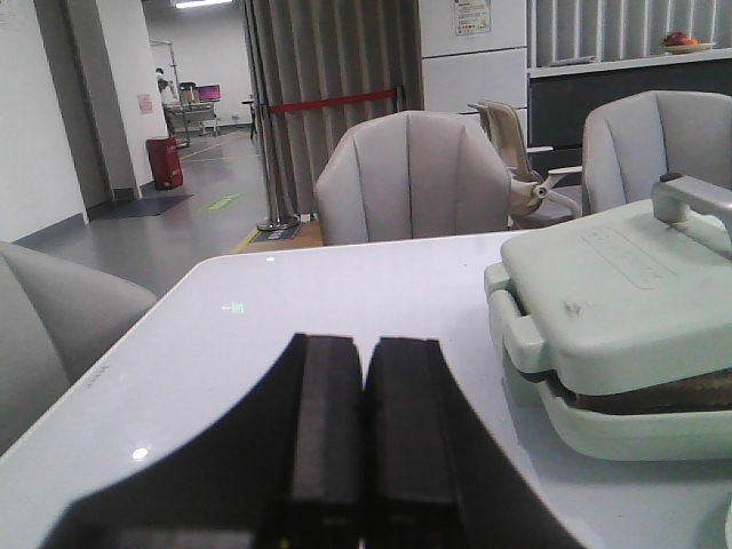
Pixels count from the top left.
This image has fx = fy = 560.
Compute the norm of the vector from the surface at (522, 427) to the surface at (412, 479). Answer in inches. Return JSON. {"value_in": 15.4}
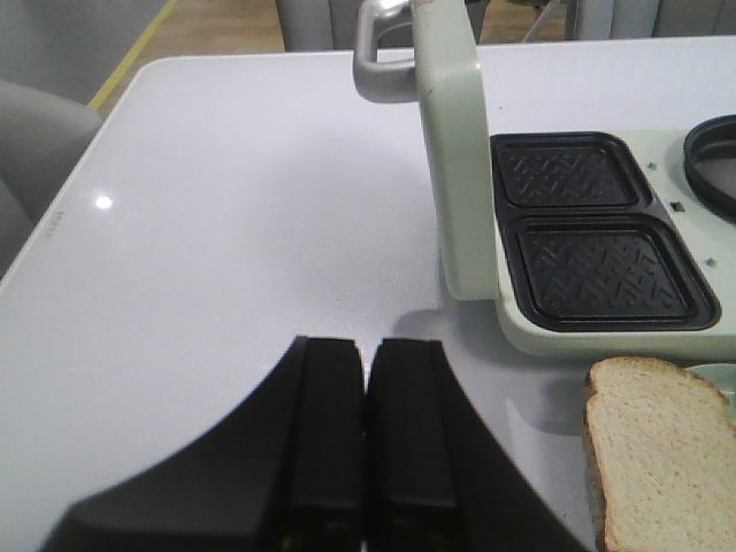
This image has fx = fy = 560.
Compute the norm of the vector from the surface at (639, 488) to the surface at (102, 383). Answer in inches. Return JSON. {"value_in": 14.9}
